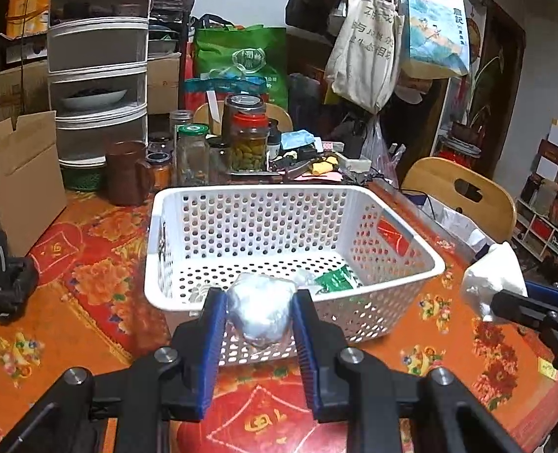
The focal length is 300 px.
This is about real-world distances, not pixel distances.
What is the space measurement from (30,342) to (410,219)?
0.753 meters

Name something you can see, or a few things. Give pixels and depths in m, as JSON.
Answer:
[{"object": "white perforated basket", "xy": [393, 228], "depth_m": 0.387}, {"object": "red-orange cloth", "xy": [78, 281], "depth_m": 0.364}, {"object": "cardboard box", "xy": [4, 179], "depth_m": 0.301}, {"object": "black clamp", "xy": [0, 277], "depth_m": 0.261}, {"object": "crumpled silvery-white plastic wad", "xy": [260, 309], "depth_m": 0.110}, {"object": "green packet", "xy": [335, 277], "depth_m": 0.414}]

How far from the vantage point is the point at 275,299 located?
11.4 centimetres

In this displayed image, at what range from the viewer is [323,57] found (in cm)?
135.5

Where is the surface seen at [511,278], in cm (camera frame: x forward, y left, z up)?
(17.2, -17.1, -3.8)

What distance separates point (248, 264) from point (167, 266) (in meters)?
0.135

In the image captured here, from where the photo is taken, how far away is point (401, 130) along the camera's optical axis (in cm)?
116.6

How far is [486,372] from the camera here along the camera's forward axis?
0.316 m

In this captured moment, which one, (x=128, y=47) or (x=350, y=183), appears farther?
(x=350, y=183)

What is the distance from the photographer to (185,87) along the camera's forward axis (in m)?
1.031

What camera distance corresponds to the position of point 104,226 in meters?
0.485

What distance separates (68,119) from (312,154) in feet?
1.953

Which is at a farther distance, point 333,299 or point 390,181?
point 390,181

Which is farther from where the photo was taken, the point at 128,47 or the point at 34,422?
the point at 128,47

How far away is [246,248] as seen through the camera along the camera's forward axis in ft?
1.467

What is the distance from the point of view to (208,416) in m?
0.252

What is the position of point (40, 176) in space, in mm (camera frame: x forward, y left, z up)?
(403, 411, 86)

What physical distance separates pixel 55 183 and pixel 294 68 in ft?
3.817
